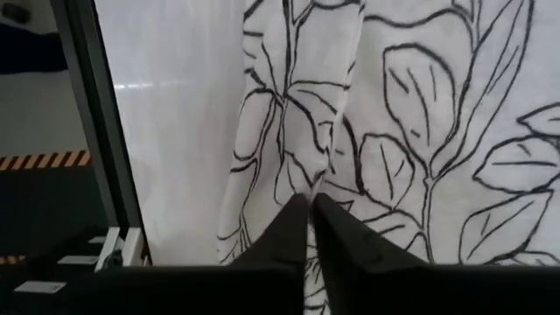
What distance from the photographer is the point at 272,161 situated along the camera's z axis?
12.2cm

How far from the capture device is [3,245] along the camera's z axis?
1089 mm

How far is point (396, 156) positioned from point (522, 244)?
0.219ft

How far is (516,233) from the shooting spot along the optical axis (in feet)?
0.392

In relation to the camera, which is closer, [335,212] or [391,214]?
[335,212]

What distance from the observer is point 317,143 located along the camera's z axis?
117 mm

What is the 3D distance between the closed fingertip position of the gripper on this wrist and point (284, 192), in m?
0.018

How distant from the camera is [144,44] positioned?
0.119 metres

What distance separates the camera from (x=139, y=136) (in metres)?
0.130

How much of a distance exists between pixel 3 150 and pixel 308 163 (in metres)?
1.434

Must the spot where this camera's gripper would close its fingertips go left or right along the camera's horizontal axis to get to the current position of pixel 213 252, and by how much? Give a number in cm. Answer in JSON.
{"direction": "left", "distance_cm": 4.4}

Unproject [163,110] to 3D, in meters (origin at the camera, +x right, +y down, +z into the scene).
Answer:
(-0.052, -0.021, 0.125)

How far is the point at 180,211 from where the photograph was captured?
13.6 centimetres

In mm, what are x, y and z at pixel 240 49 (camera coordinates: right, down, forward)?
(-16, -44, 114)

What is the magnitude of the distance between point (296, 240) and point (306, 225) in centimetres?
1.0

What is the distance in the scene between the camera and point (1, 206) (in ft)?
3.441

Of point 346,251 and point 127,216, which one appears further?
point 127,216

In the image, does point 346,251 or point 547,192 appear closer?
point 346,251

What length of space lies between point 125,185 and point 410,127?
0.438ft

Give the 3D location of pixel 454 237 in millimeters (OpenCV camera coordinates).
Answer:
(77, 35, 125)

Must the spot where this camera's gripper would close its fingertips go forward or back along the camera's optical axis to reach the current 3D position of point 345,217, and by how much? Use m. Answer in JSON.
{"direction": "back", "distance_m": 0.027}

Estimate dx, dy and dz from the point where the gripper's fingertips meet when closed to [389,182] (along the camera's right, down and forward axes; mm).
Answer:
(36, -9, 12)

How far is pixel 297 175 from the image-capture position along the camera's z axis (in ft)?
0.398

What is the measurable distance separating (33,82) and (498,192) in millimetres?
1323

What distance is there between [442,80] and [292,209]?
0.250 feet
